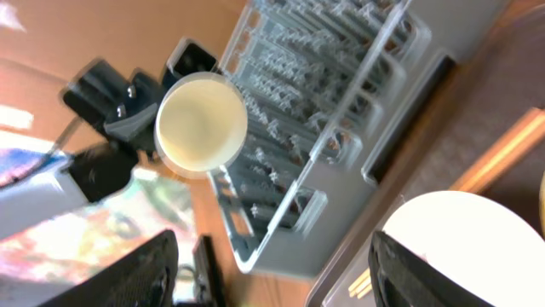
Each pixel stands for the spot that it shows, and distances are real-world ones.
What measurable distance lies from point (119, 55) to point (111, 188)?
0.559 m

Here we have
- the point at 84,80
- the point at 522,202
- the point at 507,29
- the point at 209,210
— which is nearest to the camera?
the point at 522,202

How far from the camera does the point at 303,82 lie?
491mm

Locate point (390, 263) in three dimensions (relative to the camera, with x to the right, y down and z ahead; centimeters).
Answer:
(3.4, 3.1, 7.8)

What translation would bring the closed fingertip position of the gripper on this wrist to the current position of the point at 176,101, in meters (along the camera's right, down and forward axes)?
(-0.074, -0.075, 0.124)

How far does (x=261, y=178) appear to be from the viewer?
490mm

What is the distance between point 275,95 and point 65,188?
38.0 centimetres

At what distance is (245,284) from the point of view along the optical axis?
0.487 meters

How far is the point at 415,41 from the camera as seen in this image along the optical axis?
10.19 inches

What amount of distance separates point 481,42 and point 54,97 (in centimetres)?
94.7

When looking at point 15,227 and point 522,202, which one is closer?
point 522,202

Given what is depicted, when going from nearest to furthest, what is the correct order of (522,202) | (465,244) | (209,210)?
(522,202) < (465,244) < (209,210)

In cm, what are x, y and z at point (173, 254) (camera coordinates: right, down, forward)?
(-3.2, 3.4, 9.1)

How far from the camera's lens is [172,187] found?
1.053 m

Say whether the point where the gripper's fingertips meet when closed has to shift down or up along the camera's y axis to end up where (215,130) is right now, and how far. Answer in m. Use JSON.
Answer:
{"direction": "up", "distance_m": 0.053}

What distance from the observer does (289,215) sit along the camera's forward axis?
308 mm

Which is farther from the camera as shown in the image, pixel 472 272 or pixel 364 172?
pixel 364 172

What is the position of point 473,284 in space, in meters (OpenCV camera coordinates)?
(0.161, 0.105, 0.217)

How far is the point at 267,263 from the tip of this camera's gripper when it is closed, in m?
0.244

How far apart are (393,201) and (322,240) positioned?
95 millimetres

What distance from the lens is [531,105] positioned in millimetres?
220

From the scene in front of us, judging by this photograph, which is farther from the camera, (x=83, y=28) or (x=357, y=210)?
(x=83, y=28)

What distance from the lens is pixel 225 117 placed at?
22.9 cm

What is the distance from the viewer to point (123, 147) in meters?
0.337

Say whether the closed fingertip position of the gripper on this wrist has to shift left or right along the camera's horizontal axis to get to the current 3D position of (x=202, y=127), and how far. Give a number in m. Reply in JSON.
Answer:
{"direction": "left", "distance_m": 0.056}

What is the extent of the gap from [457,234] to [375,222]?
82 millimetres

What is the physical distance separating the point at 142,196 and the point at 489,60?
1.038m
